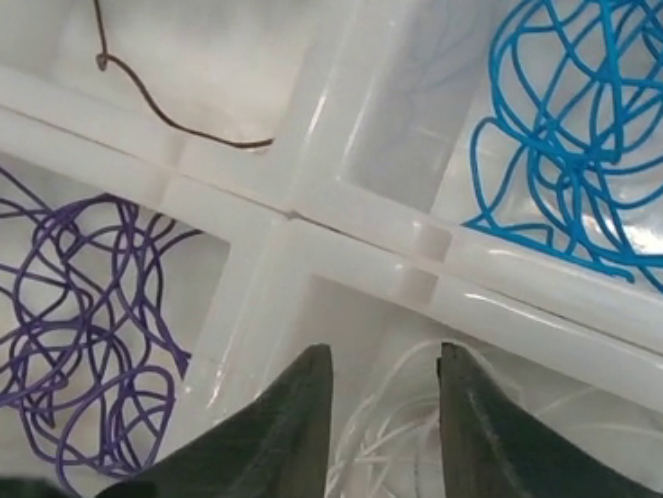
Compared with the point at <496, 493>, the point at <373, 390> is farther from the lens by 162 mm.
From the look of it, the point at <222, 305> is 169 mm from the camera.
From the lens, the point at <218, 464> is about 85 mm away.
